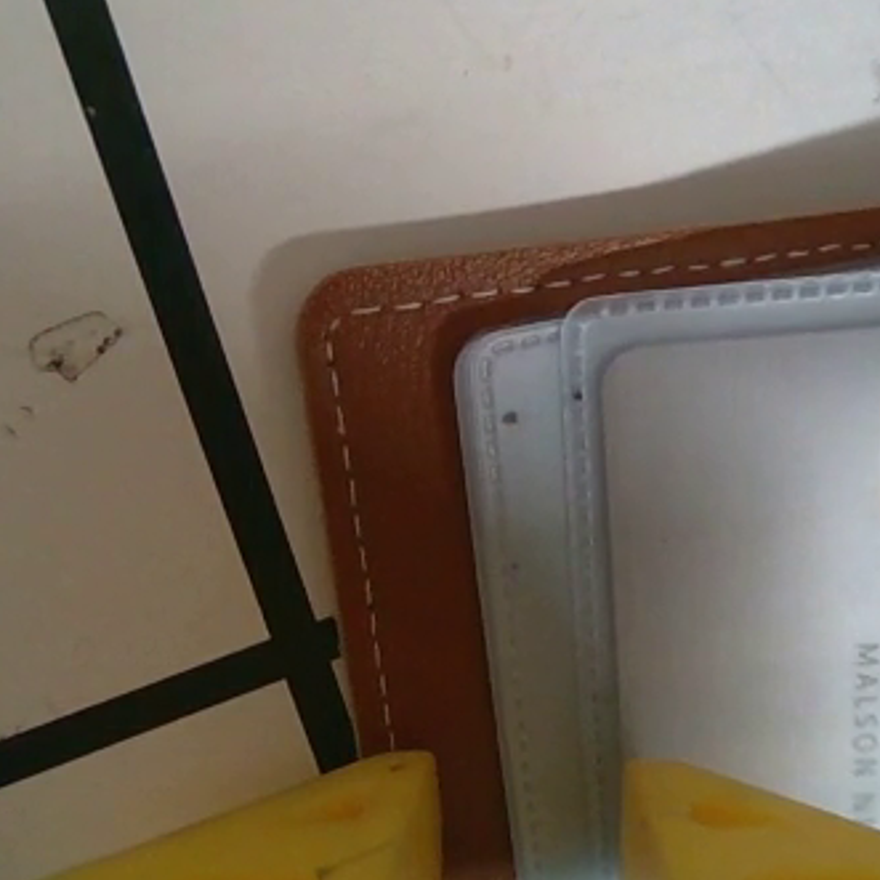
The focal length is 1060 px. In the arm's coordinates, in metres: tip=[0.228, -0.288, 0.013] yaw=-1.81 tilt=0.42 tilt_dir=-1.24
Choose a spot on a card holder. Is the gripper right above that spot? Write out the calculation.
Card holder: pixel (389, 471)
Spot straight below the gripper: (529, 806)
Offset right in the image ≈ -0.012 m
Offset up in the image ≈ 0.032 m
Image right, in the arm's axes = (cos(yaw), sin(yaw)) = (cos(-1.81), sin(-1.81)) = (-0.237, -0.972)
Image up, in the arm's axes = (-sin(yaw), cos(yaw)) = (0.972, -0.237)
Move = offset right * image right + offset up * image up = -0.012 * (-0.237, -0.972) + 0.032 * (0.972, -0.237) = (0.034, 0.004) m
Goal = tip + move = (0.228, -0.288) + (0.034, 0.004) = (0.262, -0.284) m
Distance to move = sqrt(0.034^2 + 0.004^2) = 0.034 m
Lined up (within 0.02 m)? 0.034 >= 0.02, so no
